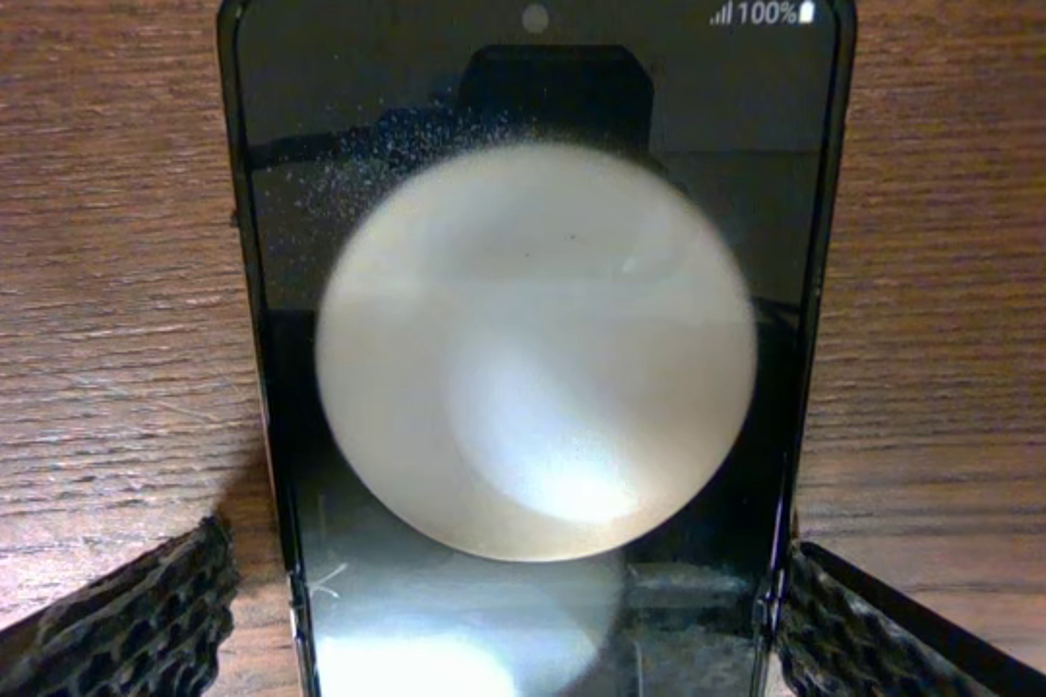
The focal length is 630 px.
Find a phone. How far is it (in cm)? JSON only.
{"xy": [382, 88], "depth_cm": 7.6}
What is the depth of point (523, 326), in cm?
8.2
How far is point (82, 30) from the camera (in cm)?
7.8
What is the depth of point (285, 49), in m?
0.076
